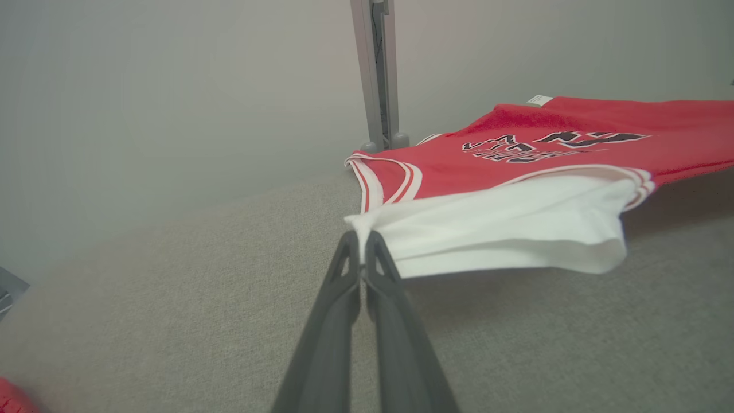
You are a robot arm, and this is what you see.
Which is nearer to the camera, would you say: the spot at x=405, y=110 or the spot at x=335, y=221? the spot at x=335, y=221
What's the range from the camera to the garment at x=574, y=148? 26.3 cm
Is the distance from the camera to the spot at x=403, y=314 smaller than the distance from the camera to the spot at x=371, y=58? yes
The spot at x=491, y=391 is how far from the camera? 15.5 cm
